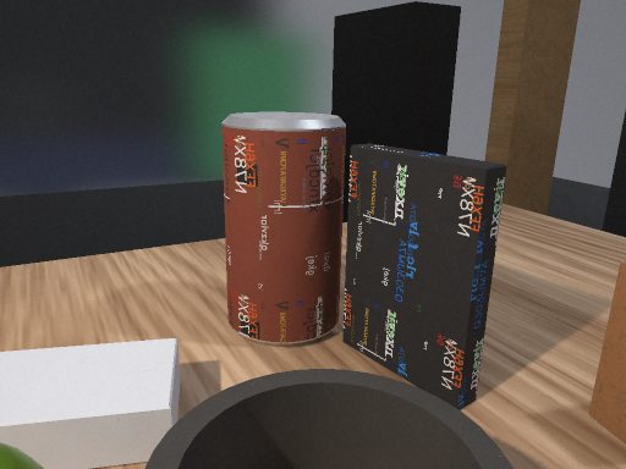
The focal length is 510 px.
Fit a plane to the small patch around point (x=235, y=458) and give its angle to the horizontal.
Approximately 90°.
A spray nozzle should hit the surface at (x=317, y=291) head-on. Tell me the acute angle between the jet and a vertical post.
Approximately 90°.
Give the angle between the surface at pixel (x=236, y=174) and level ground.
Approximately 90°.
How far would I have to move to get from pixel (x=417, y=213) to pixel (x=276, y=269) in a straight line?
Approximately 7.9 centimeters.
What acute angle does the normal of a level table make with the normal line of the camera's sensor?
Approximately 73°.
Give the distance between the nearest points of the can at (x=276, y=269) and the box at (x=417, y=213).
Approximately 0.8 centimeters.
